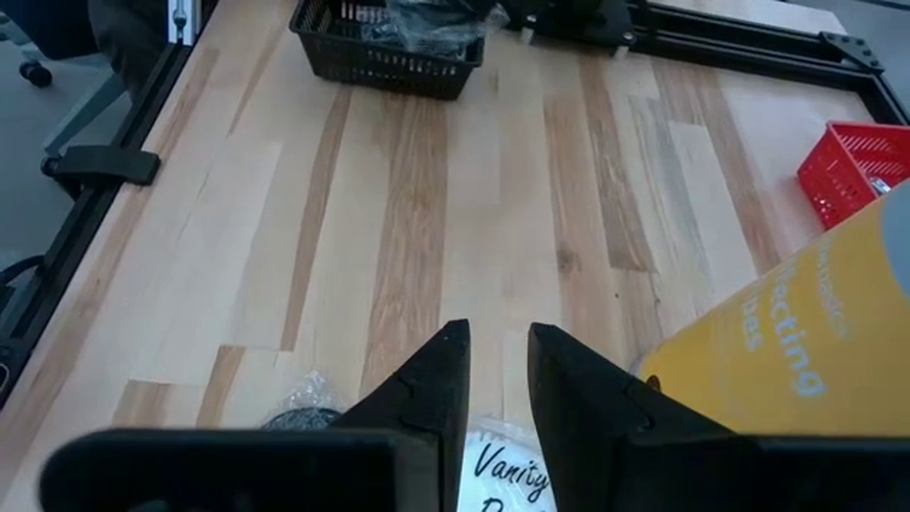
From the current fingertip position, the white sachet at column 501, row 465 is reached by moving 14 mm to the right, 138 mm down and 98 mm forward.
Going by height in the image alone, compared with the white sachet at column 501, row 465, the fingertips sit higher.
